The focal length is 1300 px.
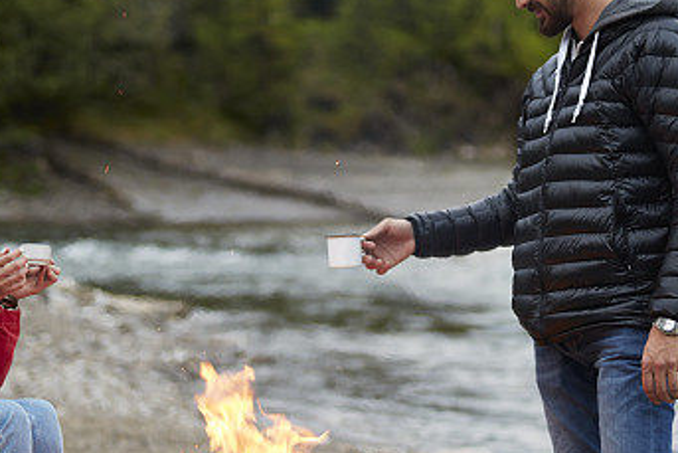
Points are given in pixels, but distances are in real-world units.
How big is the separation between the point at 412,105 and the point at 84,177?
16.5 m

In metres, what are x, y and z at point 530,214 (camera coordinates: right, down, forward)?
(0.56, -0.03, 3.79)

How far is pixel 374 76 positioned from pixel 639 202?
44680 mm

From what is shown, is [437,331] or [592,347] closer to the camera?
[592,347]

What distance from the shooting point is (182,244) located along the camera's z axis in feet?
88.6

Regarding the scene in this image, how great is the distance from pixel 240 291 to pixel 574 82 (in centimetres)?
1625

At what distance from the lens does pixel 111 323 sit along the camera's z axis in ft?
50.7

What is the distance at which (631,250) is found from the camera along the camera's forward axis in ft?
11.7

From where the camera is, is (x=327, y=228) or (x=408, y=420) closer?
(x=408, y=420)

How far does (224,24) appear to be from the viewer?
44069 mm

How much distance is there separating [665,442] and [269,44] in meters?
41.1

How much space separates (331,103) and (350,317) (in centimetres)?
2925

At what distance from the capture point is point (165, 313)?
55.1 feet

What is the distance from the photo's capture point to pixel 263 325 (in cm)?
1642

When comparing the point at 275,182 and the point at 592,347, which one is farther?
the point at 275,182

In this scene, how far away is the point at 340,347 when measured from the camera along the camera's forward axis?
14.9 metres

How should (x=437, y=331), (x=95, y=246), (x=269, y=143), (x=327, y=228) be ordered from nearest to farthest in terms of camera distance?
(x=437, y=331), (x=95, y=246), (x=327, y=228), (x=269, y=143)

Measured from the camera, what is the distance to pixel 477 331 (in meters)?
16.4

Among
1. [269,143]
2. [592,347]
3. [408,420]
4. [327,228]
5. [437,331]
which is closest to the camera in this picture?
[592,347]

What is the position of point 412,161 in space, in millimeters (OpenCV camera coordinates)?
(2442, -2173, 43396)

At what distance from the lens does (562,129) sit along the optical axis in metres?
3.70

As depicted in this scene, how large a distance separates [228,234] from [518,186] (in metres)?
25.6

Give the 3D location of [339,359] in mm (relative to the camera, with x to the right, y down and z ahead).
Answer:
(0, 1450, 14186)
